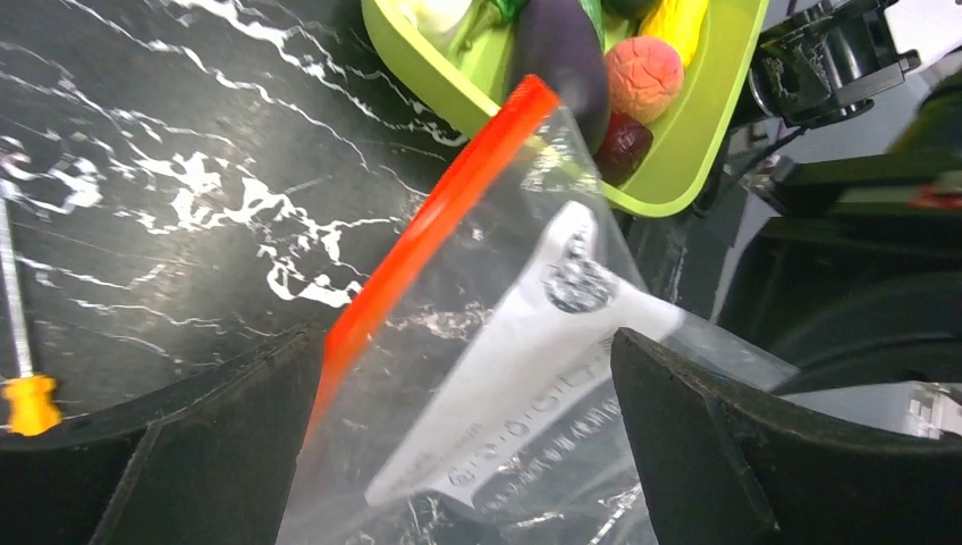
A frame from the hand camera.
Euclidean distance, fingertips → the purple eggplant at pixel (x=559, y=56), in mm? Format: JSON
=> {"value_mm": 235}
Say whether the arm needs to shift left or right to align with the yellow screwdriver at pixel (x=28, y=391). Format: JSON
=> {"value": "left"}
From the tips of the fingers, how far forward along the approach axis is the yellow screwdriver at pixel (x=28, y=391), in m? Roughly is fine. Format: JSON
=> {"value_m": 0.02}
